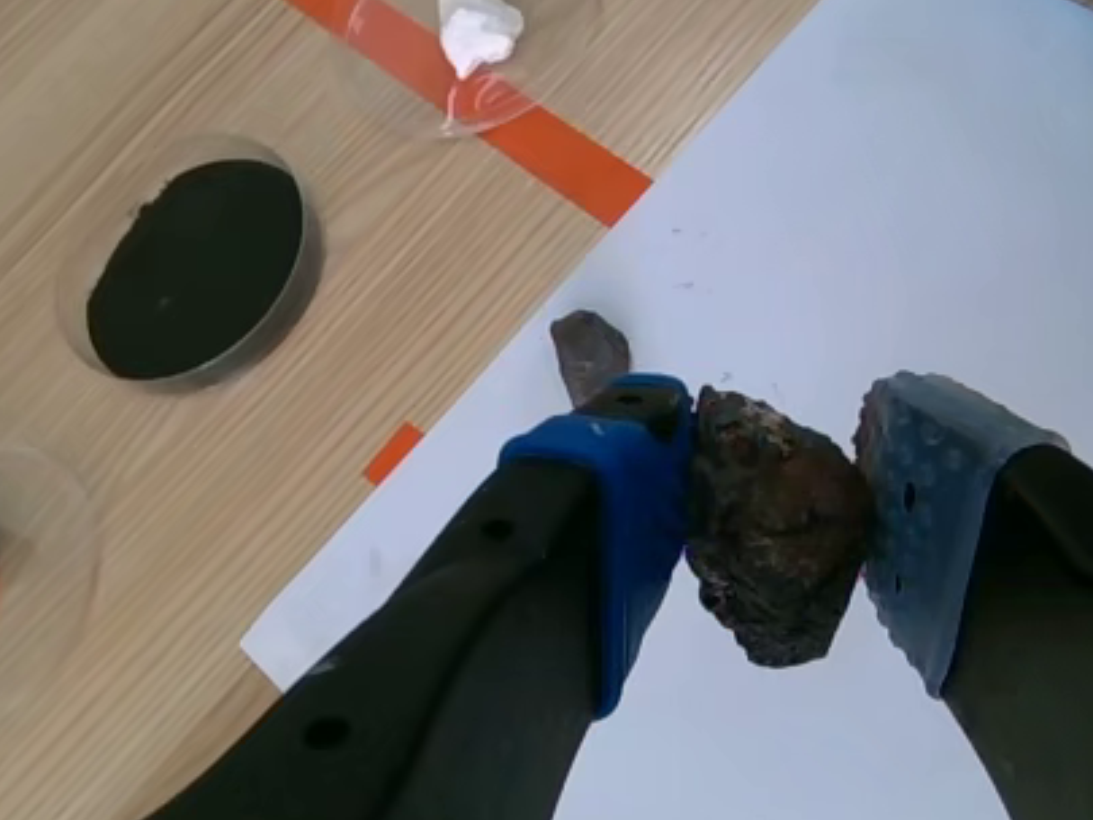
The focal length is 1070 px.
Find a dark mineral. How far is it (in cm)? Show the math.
Pixel: (775, 492)
Opposite edges: (690, 523), (865, 537)
Span in the image = sqrt((865 - 690)^2 + (537 - 523)^2) = 176 px
True span ≈ 2.3 cm
Distance = focal length * true span / span in the image = 1070 * 2.3 / 176 = 14.0 cm
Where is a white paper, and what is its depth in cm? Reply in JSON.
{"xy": [1005, 195], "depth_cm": 29.4}
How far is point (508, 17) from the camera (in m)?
0.342
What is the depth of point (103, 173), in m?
0.369
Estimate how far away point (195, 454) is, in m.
0.320
